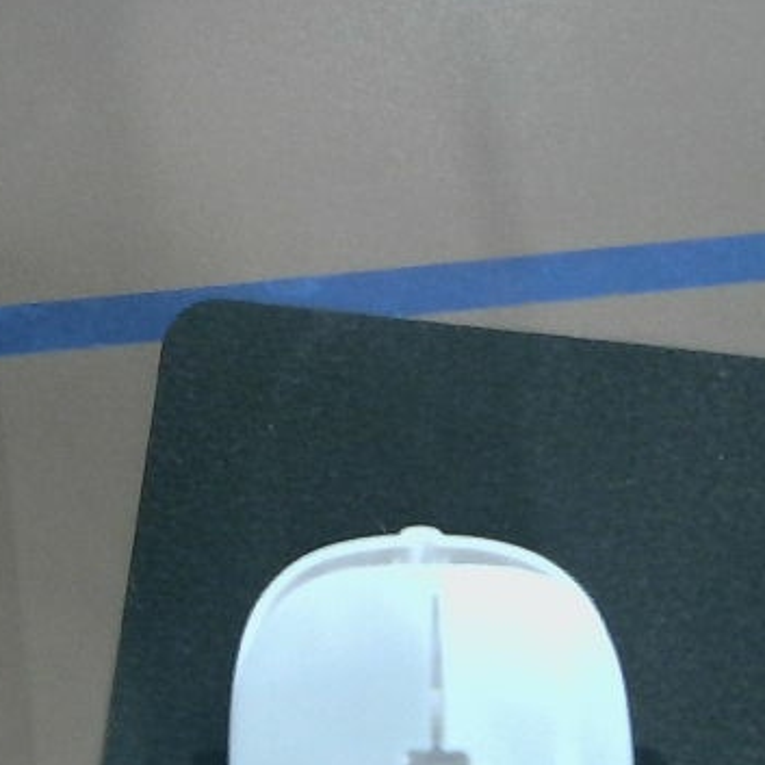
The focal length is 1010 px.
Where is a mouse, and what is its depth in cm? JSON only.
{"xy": [421, 651], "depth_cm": 13.9}
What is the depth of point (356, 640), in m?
0.14
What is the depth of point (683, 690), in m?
0.19
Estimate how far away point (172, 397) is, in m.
0.20
